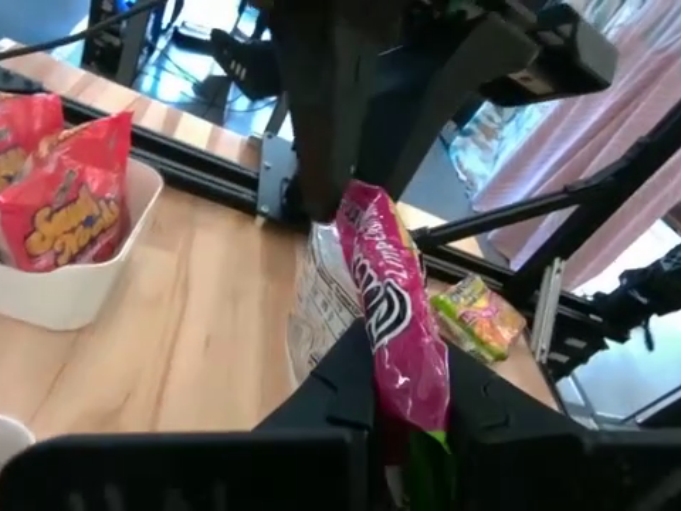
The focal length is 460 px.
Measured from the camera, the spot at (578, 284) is two hundred seventy-six centimetres away.
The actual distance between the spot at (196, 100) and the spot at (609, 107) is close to two hundred fifty-five centimetres.
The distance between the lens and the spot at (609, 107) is two hundred ninety-four centimetres.
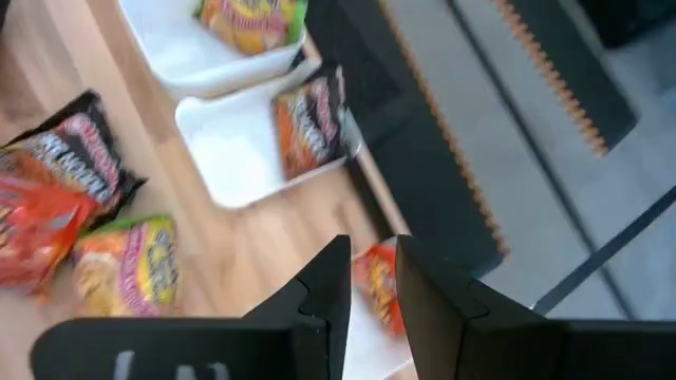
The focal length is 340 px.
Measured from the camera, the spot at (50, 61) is forty-three centimetres away.
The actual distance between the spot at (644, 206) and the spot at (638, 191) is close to nine centimetres.
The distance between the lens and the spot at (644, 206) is one hundred ninety-seven centimetres.
